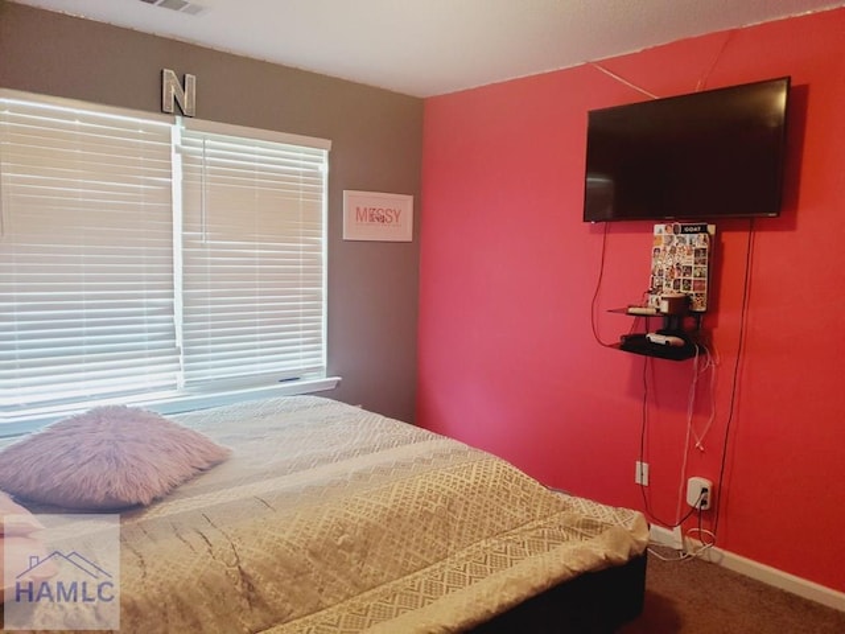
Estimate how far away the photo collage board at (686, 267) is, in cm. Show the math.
Opposite edges: (693, 222), (694, 312)
Real span ≈ 39.3 cm
Span in the image = √((694 − 693)² + (312 − 222)²) = 90 px
Focal length ≈ 610 px
Distance from the camera = focal length × real span ÷ span in the image = 610 × 39.3 ÷ 90 = 266.4 cm
